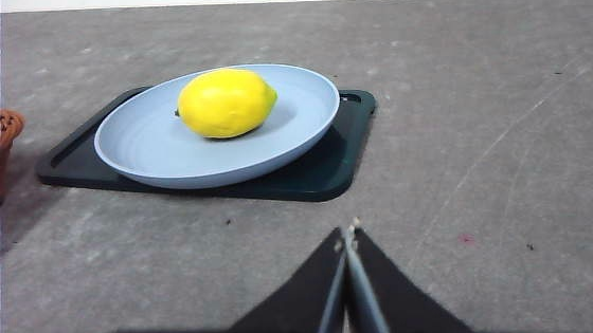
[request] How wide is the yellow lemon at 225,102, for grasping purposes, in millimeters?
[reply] 78 millimetres.
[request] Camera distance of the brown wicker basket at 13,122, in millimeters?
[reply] 359 millimetres.
